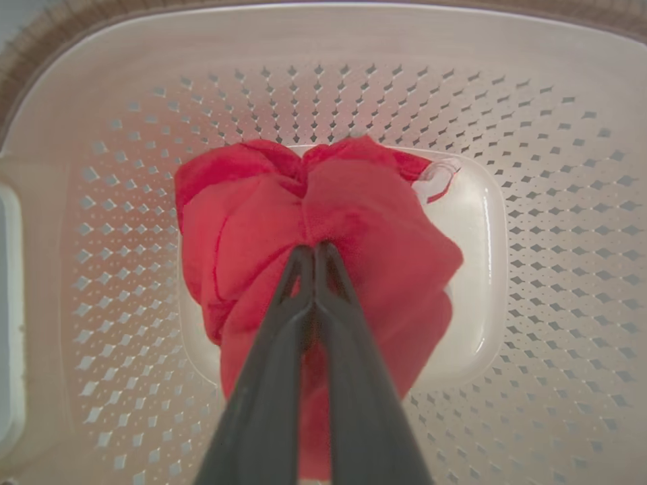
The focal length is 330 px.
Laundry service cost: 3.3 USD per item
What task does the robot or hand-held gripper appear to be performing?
Handling laundry in a basket
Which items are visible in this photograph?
A red cloth item, a perforated basket and gripper fingers
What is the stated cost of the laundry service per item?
3.3 USD
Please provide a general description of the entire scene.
The camera looks down into a pale plastic basket whose sides are perforated with many small diamond-shaped holes. A crumpled red cloth item with a small white tag lies at the bottom of the basket. The dark fingers of a gripper extend from the lower edge of the image toward the fabric.
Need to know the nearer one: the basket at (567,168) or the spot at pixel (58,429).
the spot at pixel (58,429)
